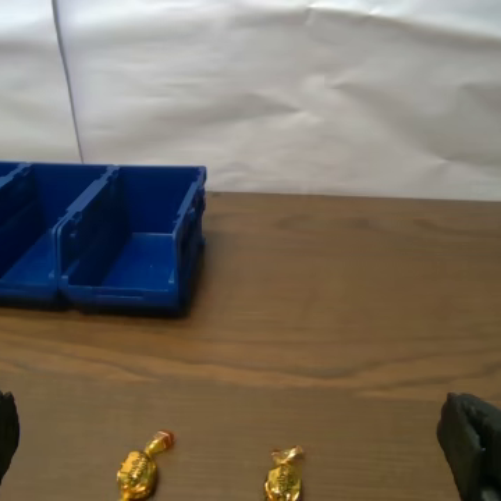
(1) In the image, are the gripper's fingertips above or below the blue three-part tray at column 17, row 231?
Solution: below
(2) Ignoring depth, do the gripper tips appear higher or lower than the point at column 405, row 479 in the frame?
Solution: higher
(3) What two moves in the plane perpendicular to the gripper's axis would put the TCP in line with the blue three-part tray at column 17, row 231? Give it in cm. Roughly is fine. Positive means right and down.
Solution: -22, 12
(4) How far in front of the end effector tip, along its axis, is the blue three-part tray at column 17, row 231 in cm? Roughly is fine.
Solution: 33
